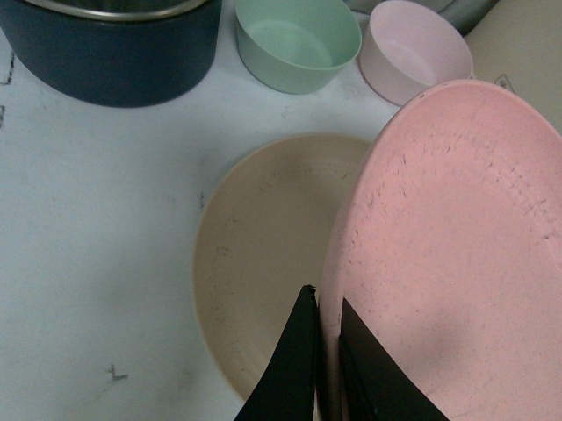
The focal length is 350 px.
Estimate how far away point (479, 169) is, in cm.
17.2
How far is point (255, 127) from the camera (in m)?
0.300
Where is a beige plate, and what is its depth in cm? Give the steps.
Location: (263, 254)
Edge pixels: (216, 365), (302, 135)
Span in pixels = √((302 − 216)² + (365 − 135)²) = 246 px
Real span ≈ 17.1 cm
Distance from the camera = focal length × real span / span in pixels = 350 × 17.1 / 246 = 24.3 cm
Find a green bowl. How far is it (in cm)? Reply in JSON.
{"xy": [298, 43], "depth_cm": 35.2}
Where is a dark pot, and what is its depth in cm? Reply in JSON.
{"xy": [114, 52], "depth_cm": 21.6}
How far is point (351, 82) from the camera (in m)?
0.356
